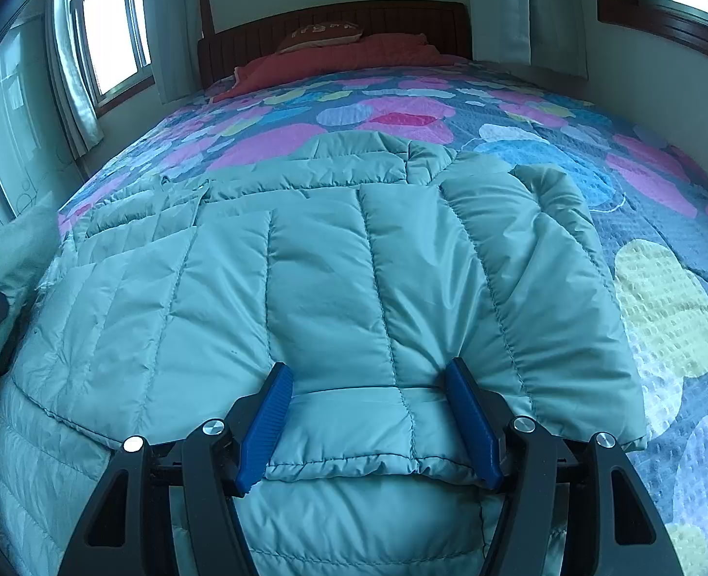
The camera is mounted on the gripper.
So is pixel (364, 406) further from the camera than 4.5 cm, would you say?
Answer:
Yes
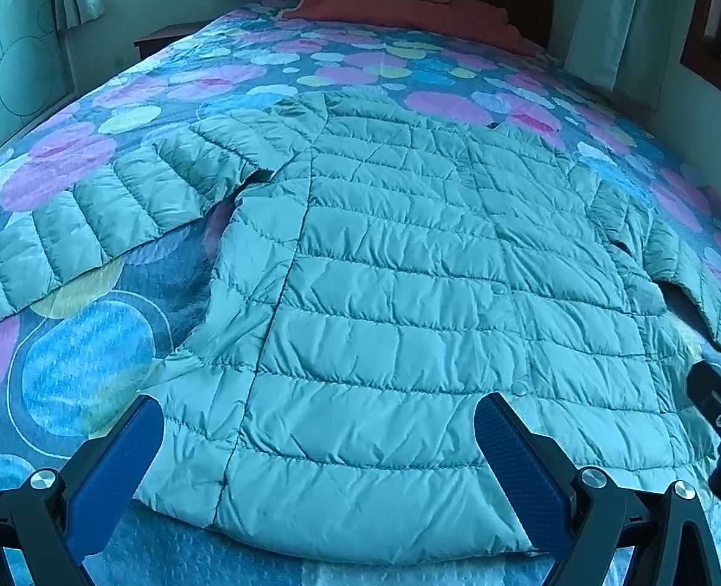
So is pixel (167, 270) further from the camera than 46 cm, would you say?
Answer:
No
